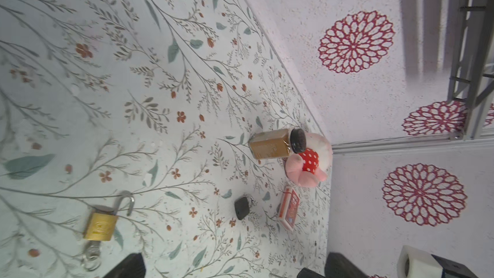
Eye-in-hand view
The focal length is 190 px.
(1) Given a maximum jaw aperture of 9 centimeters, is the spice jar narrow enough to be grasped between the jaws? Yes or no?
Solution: Yes
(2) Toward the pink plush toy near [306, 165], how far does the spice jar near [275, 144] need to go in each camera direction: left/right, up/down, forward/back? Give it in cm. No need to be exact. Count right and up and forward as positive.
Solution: (+11, -5, +12)
